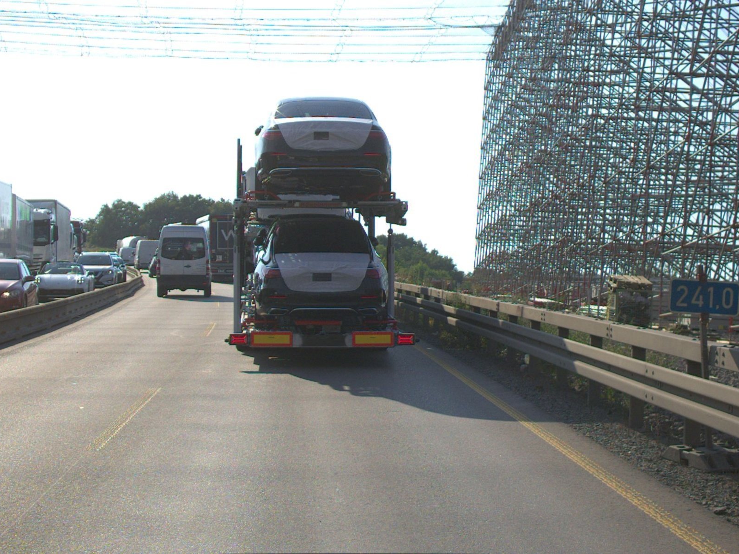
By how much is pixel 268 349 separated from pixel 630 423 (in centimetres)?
724

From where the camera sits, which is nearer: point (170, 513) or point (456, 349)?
point (170, 513)

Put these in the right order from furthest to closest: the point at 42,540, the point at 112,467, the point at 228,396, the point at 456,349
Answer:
the point at 456,349
the point at 228,396
the point at 112,467
the point at 42,540

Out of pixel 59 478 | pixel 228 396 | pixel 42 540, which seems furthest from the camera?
pixel 228 396

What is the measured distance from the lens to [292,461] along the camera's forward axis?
11842 mm

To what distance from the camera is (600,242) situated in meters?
54.7

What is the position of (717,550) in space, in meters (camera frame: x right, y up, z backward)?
(1.82, -1.43, -8.35)

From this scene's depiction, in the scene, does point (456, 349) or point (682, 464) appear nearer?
point (682, 464)

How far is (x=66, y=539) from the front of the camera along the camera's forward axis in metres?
8.35

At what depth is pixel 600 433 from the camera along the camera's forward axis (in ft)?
45.8

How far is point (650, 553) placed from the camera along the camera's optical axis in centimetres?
830

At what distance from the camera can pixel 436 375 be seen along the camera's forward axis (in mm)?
20685

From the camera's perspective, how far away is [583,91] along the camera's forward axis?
5989 cm

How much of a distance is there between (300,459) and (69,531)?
11.3ft

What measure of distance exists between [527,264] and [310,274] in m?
57.3

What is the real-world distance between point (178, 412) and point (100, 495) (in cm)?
540

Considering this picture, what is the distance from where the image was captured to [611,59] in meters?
52.5

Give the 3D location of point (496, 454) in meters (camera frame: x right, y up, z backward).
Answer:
(0.99, -1.37, -12.34)

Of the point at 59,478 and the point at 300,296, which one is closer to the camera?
the point at 59,478

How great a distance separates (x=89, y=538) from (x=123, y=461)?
10.6 ft

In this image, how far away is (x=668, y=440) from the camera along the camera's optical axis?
13.5 meters

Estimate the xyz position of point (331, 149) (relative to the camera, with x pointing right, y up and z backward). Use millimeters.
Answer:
(-498, 1666, -20840)

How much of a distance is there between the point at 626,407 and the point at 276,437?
398 cm
